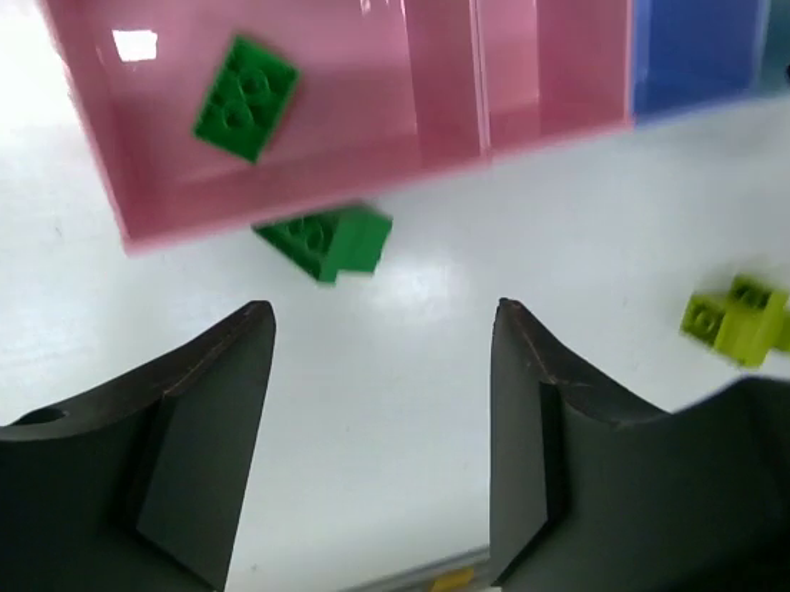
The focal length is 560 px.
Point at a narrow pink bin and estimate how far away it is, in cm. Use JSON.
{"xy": [425, 56], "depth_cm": 26.5}
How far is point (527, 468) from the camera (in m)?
0.088
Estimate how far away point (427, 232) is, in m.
0.324
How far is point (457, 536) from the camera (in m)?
0.423
